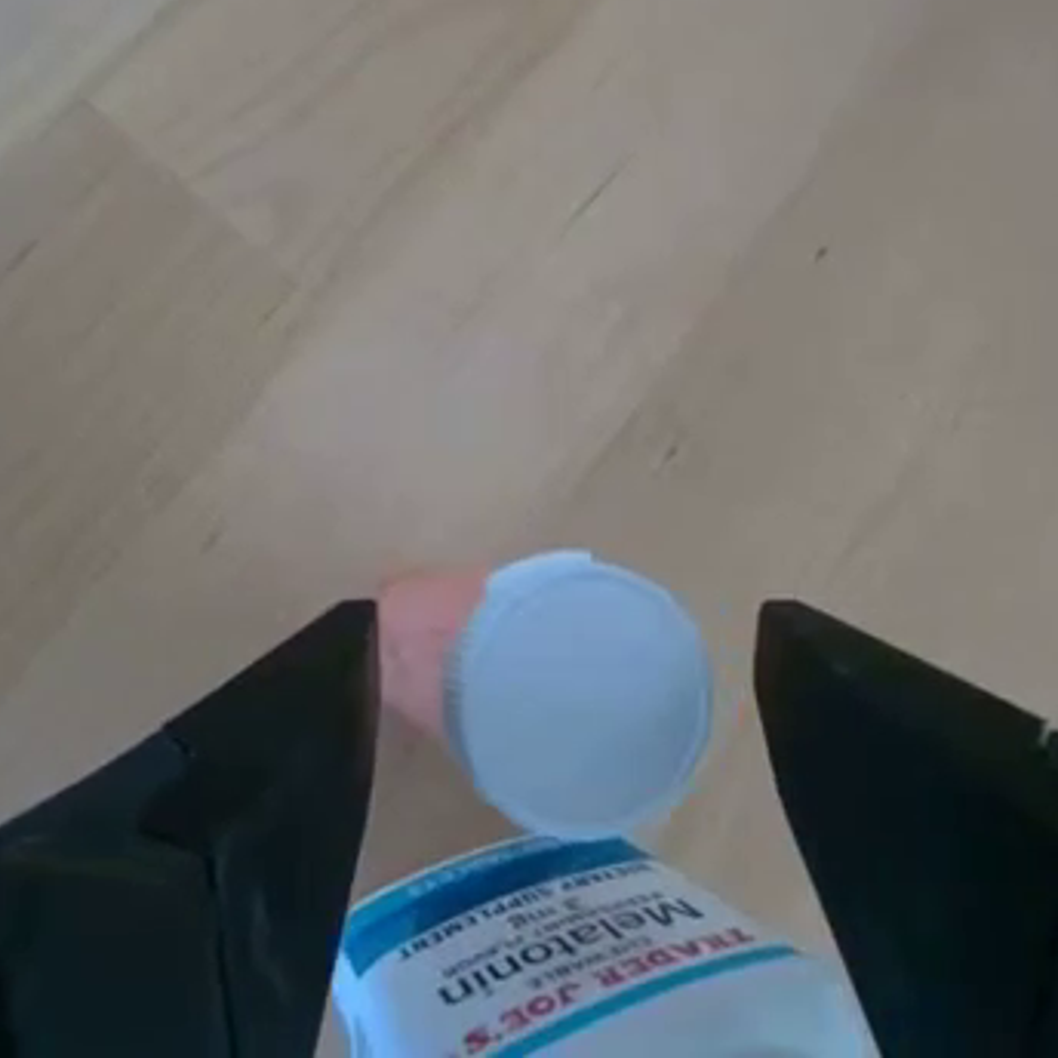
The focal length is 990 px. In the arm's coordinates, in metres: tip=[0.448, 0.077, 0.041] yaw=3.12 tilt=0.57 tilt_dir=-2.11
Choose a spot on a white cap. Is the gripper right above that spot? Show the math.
White cap: at (579, 675)
Going straight down, the gripper lands at: (568, 670)
Error right in the picture ≈ -0.005 m
Error up in the picture ≈ 0.000 m
Picture right, in the arm's axes = (cos(yaw), sin(yaw)) = (cos(3.12), sin(3.12)) = (-1.000, 0.022)
Picture up, in the arm's axes = (-sin(yaw), cos(yaw)) = (-0.022, -1.000)
Move = error right × picture right + error up × picture up = -0.005 × (-1.000, 0.022) + 0.000 × (-0.022, -1.000) = (0.005, 0.000) m
Target = tip + move = (0.448, 0.077) + (0.005, 0.000) = (0.453, 0.077) m
Distance to move = √(0.005² + 0.000²) = 0.005 m
Lined up (within 0.02 m)? 0.005 < 0.02, so yes
